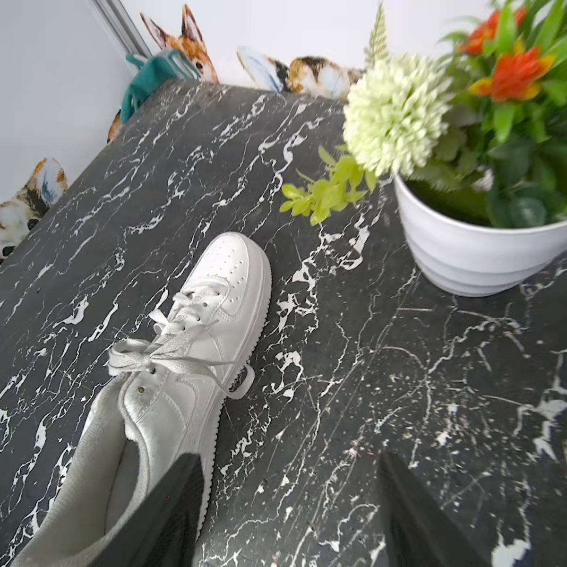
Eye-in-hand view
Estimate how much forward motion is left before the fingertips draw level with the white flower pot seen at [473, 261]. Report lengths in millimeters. 128 mm in the pointing direction.
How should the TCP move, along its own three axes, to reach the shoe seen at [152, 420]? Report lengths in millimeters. You'd move 96 mm to the left, 88 mm down and 96 mm forward.
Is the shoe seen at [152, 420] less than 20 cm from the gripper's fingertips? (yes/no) Yes
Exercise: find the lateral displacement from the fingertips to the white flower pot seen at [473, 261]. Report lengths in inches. Best guess: 4.6 in to the right.
